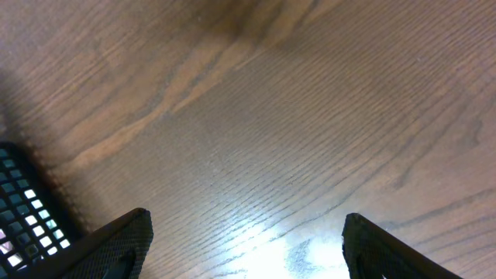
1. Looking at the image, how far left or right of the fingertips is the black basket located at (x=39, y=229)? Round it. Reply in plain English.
Relative to the jaws, the side-to-side position of the black basket located at (x=39, y=229) is 8 in left.
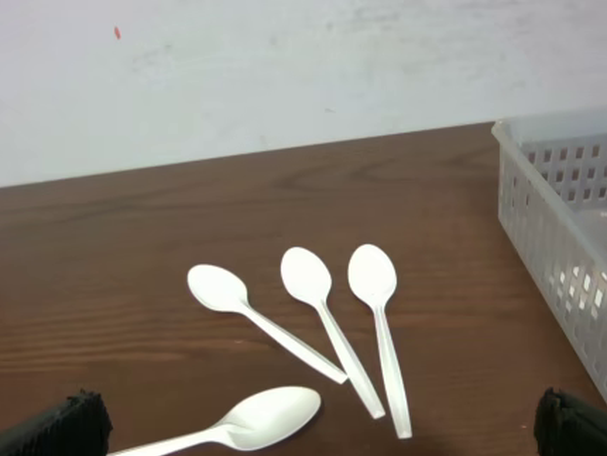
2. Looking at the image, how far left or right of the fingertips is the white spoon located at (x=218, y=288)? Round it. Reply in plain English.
Relative to the jaws, the side-to-side position of the white spoon located at (x=218, y=288) is 3 in left.
